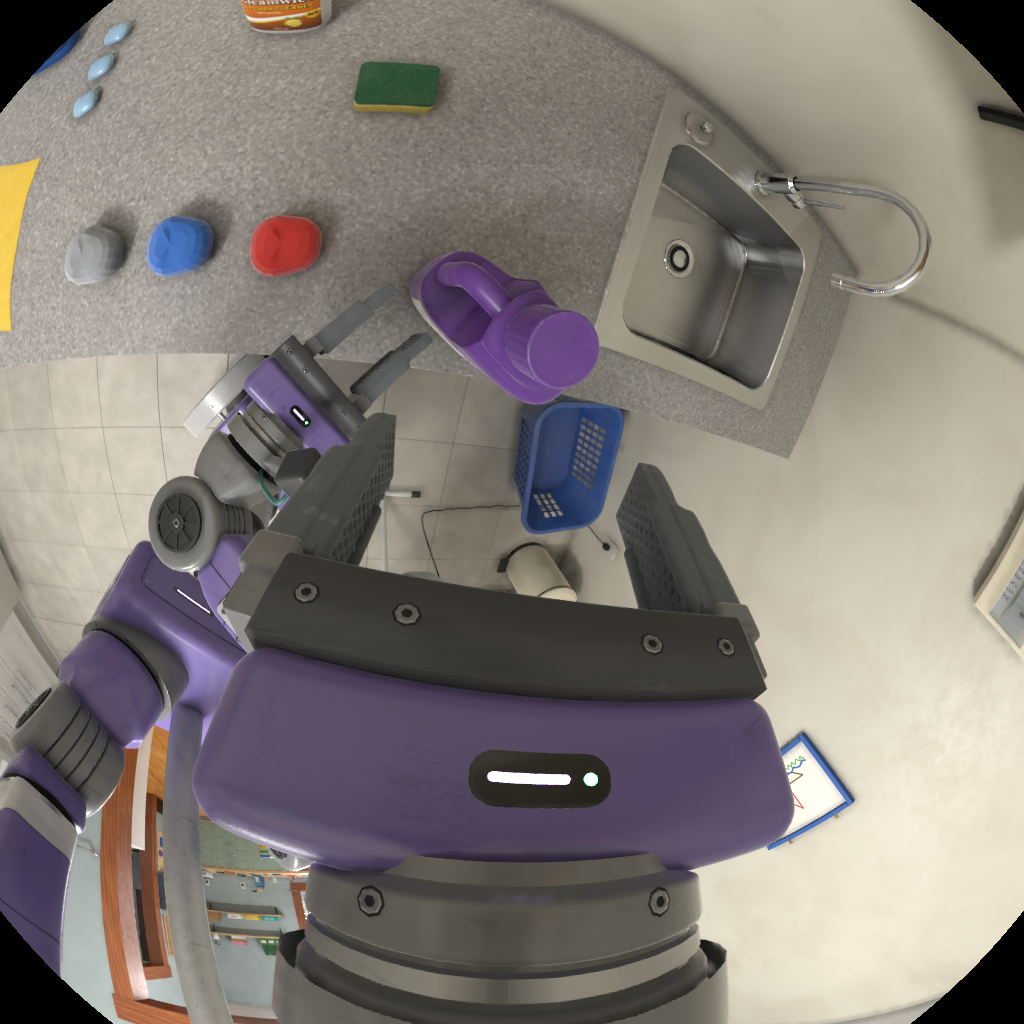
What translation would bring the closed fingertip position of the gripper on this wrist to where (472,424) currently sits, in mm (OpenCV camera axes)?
(-161, -337, 1400)

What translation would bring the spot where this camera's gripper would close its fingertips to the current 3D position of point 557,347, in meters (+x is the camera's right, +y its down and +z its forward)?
(0.030, -0.092, 0.092)

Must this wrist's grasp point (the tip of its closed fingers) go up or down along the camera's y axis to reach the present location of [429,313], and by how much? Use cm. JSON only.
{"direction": "up", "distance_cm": 18.1}

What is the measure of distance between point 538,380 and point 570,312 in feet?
0.17

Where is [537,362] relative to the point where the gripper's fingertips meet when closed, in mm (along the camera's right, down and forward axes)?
(16, -82, 94)

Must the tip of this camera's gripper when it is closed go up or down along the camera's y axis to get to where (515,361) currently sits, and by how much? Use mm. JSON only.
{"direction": "up", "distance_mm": 90}

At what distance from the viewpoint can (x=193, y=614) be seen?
34.6 cm

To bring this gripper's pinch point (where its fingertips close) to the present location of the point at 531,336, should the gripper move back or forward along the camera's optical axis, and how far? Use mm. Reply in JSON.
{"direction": "forward", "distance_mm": 82}

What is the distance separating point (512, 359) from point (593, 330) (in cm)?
6.3

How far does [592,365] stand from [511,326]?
0.07 meters

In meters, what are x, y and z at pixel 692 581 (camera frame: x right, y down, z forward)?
(0.049, 0.019, 0.097)

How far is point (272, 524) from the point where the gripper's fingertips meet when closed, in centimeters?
9.4

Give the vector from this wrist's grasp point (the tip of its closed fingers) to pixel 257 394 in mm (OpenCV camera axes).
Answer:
(-172, -62, 64)

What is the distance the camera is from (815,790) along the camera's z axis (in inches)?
29.01

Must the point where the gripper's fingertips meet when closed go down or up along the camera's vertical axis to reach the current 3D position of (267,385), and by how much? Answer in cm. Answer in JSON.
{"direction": "up", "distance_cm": 6.8}

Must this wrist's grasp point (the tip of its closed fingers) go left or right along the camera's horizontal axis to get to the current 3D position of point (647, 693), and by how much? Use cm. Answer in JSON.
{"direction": "right", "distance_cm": 2.1}

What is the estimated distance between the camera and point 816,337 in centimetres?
72.1

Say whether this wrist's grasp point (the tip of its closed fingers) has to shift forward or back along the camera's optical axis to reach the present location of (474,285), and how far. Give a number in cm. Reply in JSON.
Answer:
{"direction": "forward", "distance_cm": 11.3}

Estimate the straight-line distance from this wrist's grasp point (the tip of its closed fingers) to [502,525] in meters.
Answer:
1.76

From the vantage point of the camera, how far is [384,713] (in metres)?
0.04
